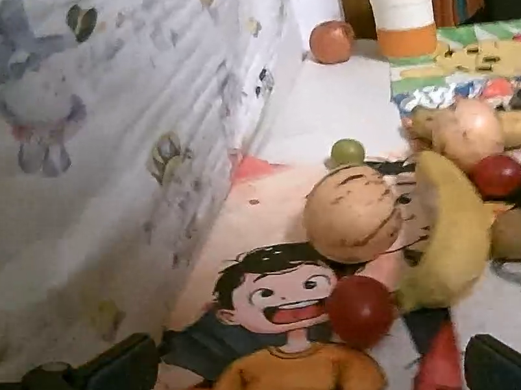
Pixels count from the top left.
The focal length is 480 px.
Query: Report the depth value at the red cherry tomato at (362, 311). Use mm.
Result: approx. 205 millimetres
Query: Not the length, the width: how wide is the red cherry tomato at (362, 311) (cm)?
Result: approx. 3.0 centimetres
